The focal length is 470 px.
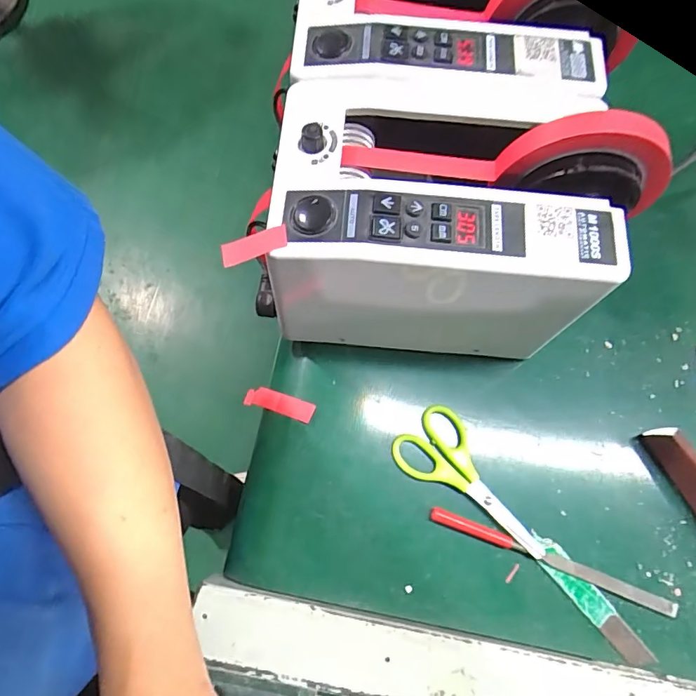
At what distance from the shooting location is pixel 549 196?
0.281 metres

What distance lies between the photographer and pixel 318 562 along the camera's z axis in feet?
1.146

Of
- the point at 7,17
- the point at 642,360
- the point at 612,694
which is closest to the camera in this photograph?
the point at 612,694

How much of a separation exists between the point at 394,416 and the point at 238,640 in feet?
0.630

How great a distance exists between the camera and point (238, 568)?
35.2cm

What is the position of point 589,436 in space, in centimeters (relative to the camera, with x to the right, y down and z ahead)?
(19.7, 7.2, 38.7)

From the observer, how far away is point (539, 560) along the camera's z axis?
1.150 ft

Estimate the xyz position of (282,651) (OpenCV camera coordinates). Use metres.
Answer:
(-0.045, 0.208, 0.326)

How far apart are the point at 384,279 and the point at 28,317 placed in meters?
0.179

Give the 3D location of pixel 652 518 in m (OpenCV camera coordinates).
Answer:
(0.235, 0.131, 0.366)

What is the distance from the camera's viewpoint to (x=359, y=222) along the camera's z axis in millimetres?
271

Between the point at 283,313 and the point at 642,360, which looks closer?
the point at 283,313

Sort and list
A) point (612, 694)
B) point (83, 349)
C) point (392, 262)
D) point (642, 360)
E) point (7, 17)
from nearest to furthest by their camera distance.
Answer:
point (83, 349) < point (392, 262) < point (612, 694) < point (642, 360) < point (7, 17)

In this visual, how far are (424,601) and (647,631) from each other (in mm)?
160

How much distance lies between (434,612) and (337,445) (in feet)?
0.451

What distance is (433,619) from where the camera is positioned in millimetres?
340

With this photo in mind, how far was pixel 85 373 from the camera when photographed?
0.727 ft

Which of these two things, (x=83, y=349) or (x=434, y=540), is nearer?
(x=83, y=349)

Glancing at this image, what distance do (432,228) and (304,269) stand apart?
78 millimetres

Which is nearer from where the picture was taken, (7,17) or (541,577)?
(541,577)

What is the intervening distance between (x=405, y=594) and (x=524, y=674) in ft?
0.305

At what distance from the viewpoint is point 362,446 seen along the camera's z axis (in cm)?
37.4

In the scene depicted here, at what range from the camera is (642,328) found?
414mm
